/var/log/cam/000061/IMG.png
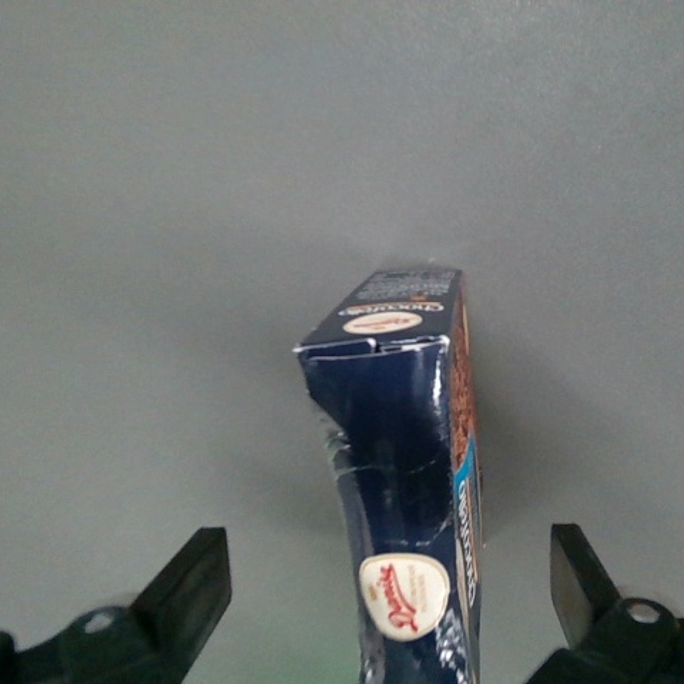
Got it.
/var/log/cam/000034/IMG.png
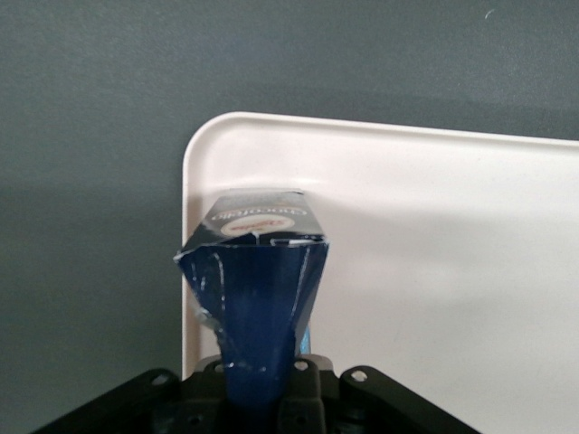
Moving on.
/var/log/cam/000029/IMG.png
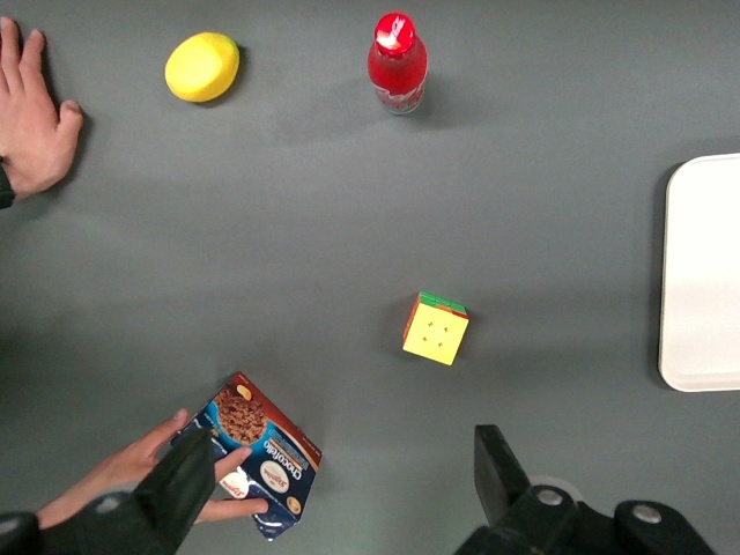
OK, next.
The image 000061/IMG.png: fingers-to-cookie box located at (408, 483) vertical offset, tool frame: 30 millimetres up
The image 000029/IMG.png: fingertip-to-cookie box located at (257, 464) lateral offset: 118 millimetres to the left
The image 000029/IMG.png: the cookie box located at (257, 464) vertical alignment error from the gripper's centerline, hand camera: 208 millimetres down
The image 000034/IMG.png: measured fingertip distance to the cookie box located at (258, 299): 73 millimetres
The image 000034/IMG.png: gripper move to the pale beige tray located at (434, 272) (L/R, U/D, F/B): 101 millimetres to the right, 11 millimetres up, 57 millimetres forward
